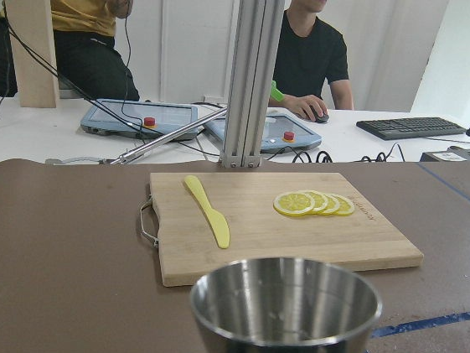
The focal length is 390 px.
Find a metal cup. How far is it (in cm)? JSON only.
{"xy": [284, 323], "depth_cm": 14.2}
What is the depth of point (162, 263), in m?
0.417
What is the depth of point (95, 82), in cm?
132.3
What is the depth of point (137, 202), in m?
0.546
